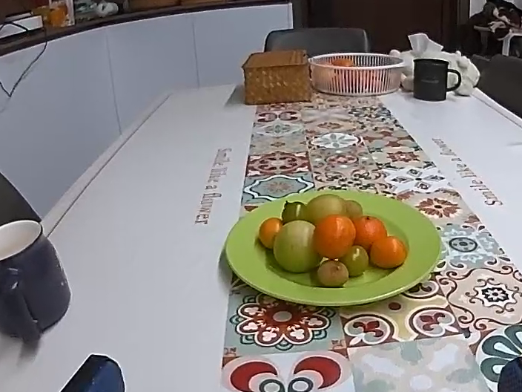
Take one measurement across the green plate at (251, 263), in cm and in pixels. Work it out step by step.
True span ≈ 21.6 cm
Opposite edges: (225, 248), (440, 248)
Span in pixels = 440 - 225 = 215 px
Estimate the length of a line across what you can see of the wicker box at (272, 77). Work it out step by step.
True span ≈ 15.1 cm
Opposite edges: (245, 79), (309, 75)
Span in pixels = √((309 - 245)² + (79 - 75)²) = 64 px
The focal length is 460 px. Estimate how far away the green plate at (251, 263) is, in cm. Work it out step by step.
Depth = focal length · true span / span in pixels = 460 · 21.6 / 215 = 46.2 cm
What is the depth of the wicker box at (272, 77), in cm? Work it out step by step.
Depth = focal length · true span / span in pixels = 460 · 15.1 / 64 = 108.5 cm
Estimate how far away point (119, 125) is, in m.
2.067
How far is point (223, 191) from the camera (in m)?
0.628
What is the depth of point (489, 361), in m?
0.330
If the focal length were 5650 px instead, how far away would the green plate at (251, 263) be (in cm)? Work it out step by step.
Depth = focal length · true span / span in pixels = 5650 · 21.6 / 215 = 567.6 cm
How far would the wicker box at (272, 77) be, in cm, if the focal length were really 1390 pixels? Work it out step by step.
Depth = focal length · true span / span in pixels = 1390 · 15.1 / 64 = 328.0 cm
